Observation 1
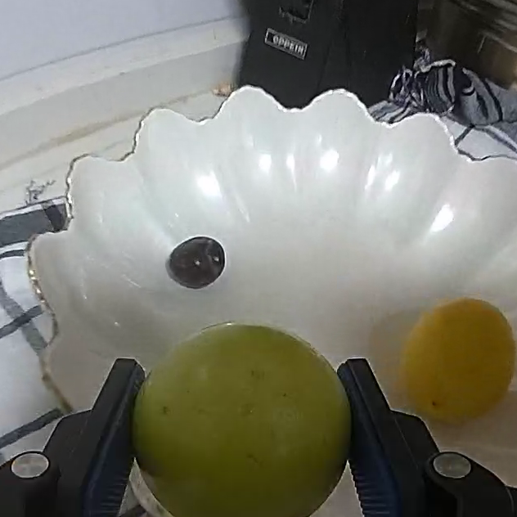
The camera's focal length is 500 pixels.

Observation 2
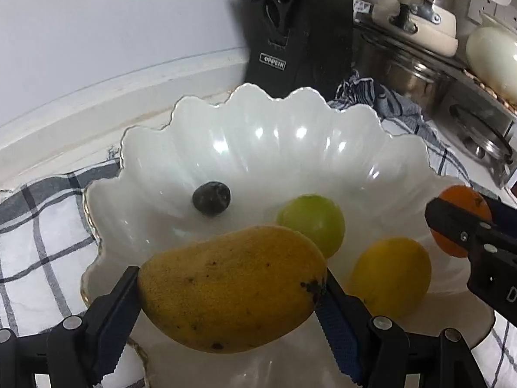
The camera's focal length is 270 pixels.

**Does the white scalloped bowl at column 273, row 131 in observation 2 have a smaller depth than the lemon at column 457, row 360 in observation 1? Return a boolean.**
False

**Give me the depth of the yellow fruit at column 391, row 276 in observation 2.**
About 13.1 centimeters.

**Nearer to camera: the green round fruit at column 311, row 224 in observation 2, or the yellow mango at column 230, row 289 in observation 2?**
The yellow mango.

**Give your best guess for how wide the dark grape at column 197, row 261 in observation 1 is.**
About 3.1 centimeters.

